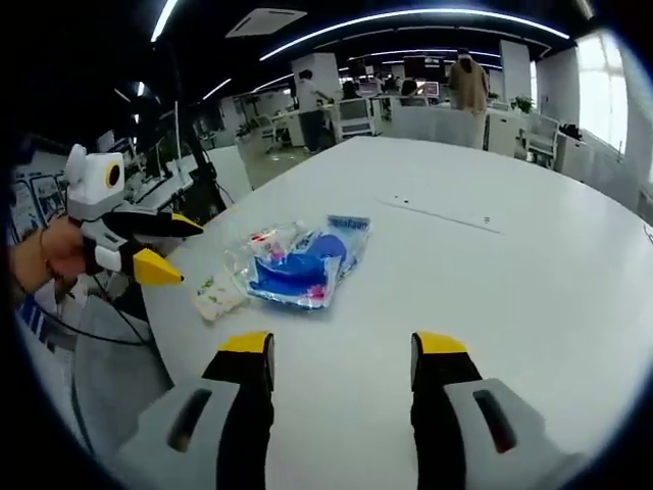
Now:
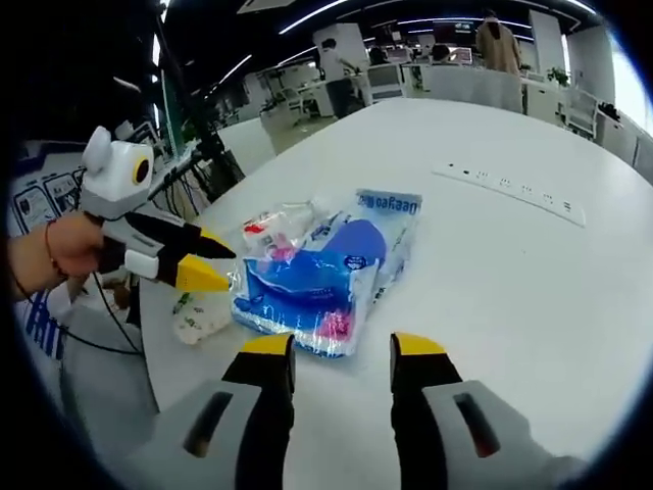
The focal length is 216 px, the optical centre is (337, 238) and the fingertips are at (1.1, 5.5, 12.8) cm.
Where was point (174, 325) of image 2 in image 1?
[198, 304]
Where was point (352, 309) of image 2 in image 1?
[326, 281]
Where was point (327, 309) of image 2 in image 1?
[309, 284]
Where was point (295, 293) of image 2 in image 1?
[290, 274]
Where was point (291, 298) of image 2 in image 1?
[287, 278]
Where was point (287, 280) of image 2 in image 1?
[285, 267]
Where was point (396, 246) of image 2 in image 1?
[353, 250]
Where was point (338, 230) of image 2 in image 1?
[314, 241]
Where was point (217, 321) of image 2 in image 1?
[234, 299]
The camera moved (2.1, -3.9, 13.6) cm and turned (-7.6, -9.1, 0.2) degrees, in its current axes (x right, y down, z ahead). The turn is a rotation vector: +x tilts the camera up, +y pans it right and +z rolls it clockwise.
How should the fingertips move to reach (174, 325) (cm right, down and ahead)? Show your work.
In image 1: (198, 304)
Lens distortion: too large to triangulate
Depth ≈ 18.4 cm
Right of the camera ≈ -19.1 cm
Down from the camera ≈ 10.2 cm
Offset = (right, down, depth) - fingertips = (-19.1, 10.2, 18.4) - (1.1, 5.5, 12.8) = (-20.2, 4.7, 5.6) cm
Between the fingers? no
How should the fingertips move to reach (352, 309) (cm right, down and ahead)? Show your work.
In image 1: (326, 281)
Lens distortion: small
Corrected for the turn = (326, 281) rotated by (7.6, 9.1, -0.2) degrees = (360, 252)
Disparity in y = 252 - 309 = -57 px
Pixels from centre = 252 - 238 = 14 px
Depth = (focal length · move down - pixels from centre · move ahead) / disparity = (216 · (-3.9) - 14 · 13.6) / (-57) = (-842.4 - 190.4) / (-57) = -1032.8 / (-57) = 18.1 cm
Right of the camera ≈ 1.3 cm
Down from the camera ≈ 6.2 cm
Offset = (right, down, depth) - fingertips = (1.3, 6.2, 18.1) - (1.1, 5.5, 12.8) = (0.2, 0.7, 5.3) cm
Between the fingers? no
